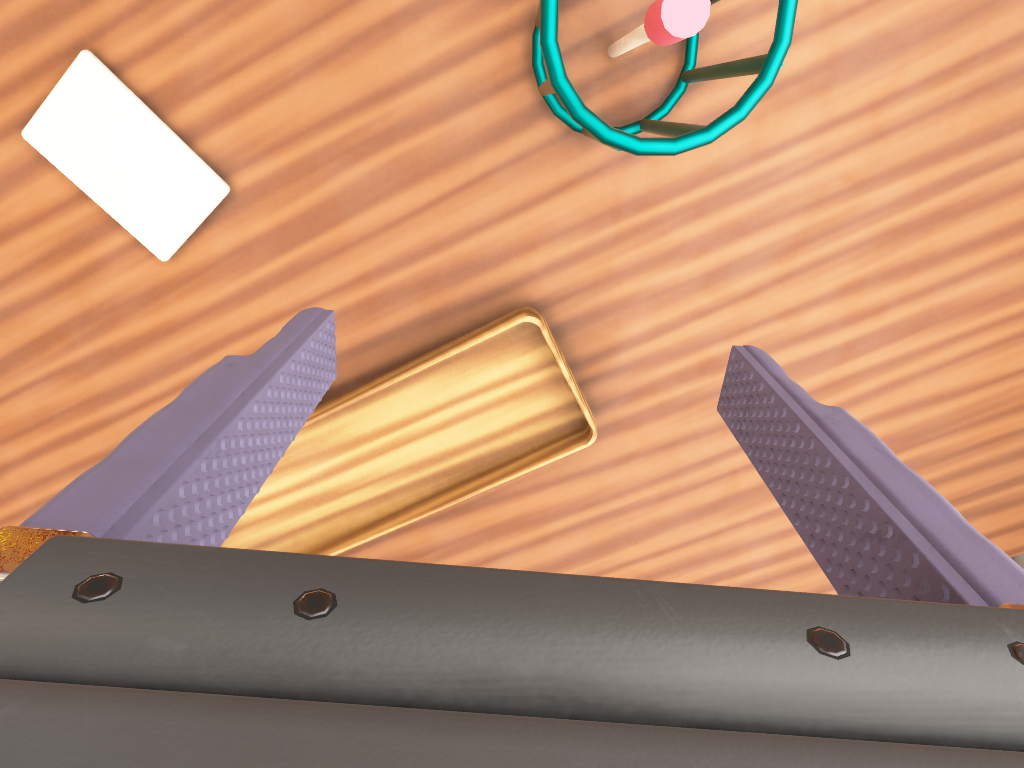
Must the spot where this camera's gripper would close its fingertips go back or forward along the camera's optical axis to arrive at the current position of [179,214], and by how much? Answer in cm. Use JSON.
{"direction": "forward", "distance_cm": 12.8}

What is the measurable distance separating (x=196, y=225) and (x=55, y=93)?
0.283ft

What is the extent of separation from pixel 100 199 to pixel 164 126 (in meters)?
0.055

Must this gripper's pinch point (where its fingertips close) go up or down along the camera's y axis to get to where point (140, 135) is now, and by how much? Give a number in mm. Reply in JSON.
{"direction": "up", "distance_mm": 120}

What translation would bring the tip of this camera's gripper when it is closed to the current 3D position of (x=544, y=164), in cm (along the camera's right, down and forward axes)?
(1.1, -10.8, 12.2)

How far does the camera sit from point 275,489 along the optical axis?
411 mm

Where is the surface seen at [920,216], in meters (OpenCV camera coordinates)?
(0.222, -0.091, 0.340)

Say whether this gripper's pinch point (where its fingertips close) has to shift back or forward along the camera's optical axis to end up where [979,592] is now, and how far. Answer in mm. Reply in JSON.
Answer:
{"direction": "back", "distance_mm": 109}

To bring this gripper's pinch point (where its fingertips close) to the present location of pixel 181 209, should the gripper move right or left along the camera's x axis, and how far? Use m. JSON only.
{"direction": "left", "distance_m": 0.184}

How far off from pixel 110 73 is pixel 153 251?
88mm

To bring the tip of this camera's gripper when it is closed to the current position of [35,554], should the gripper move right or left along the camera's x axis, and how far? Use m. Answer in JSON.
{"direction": "left", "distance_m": 0.062}

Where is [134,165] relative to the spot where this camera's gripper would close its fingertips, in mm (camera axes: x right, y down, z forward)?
(-203, -106, 118)

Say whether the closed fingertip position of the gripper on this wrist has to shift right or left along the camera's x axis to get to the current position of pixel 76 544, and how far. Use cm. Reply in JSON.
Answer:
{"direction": "left", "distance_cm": 5.9}

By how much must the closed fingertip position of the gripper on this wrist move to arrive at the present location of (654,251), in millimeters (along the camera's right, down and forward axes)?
(73, -66, 141)

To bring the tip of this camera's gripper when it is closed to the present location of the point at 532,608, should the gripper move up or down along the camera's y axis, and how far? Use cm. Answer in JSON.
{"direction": "down", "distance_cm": 3.4}

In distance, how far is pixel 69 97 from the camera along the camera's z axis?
0.314 metres

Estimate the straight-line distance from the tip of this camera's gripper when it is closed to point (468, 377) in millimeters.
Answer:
173

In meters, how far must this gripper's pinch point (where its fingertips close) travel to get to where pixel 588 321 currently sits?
0.165

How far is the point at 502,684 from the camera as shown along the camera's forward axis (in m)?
0.063

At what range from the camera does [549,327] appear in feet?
1.205
